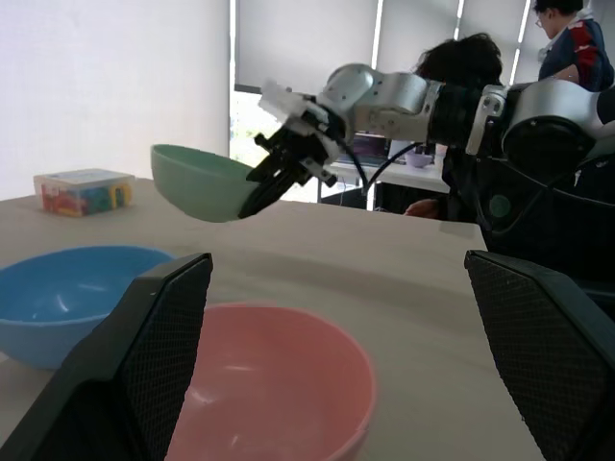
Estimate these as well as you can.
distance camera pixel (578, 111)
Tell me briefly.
Looking through the camera, pixel (578, 111) is about 29.6 centimetres away.
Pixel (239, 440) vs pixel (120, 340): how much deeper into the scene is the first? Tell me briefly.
Behind pixel (120, 340), at a greater camera distance, sits pixel (239, 440), by 15.4 centimetres.
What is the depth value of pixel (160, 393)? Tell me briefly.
Seen from the camera, pixel (160, 393) lies at a depth of 7.0 centimetres.
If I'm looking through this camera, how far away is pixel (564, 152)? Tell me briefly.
In camera coordinates, pixel (564, 152) has a depth of 30.7 centimetres.
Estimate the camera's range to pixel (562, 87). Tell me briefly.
The camera is separated from pixel (562, 87) by 30.4 centimetres.
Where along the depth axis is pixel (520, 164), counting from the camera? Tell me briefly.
The range from the camera to pixel (520, 164) is 33.0 centimetres.
